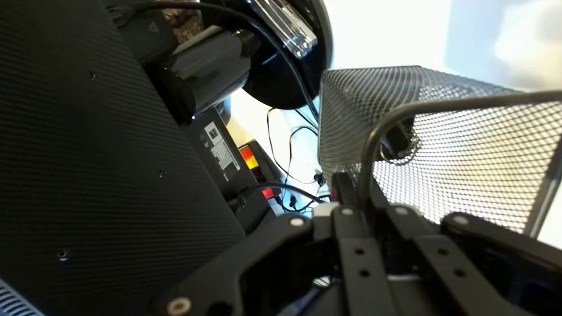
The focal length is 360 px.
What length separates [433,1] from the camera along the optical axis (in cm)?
30.8

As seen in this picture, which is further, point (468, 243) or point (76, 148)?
point (76, 148)

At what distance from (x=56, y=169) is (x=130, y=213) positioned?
69mm

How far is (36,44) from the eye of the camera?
0.258 m

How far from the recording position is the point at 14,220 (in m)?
0.250

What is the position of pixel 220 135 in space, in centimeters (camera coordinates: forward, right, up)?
(42.1, -7.1, 2.7)

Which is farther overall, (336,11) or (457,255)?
(336,11)

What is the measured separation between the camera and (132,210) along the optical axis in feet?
1.020

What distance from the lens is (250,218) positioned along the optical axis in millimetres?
444

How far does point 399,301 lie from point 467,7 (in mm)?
292

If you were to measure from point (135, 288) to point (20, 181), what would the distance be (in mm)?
127

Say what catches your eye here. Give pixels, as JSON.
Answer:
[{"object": "ring", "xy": [398, 140]}]

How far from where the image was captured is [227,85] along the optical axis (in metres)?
0.382

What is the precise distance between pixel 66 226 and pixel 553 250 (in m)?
0.296

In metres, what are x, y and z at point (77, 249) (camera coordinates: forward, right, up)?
(0.278, -0.157, -0.070)

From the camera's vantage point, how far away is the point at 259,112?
1.773 feet

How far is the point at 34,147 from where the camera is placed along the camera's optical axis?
0.843 ft

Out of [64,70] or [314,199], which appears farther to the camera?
[314,199]
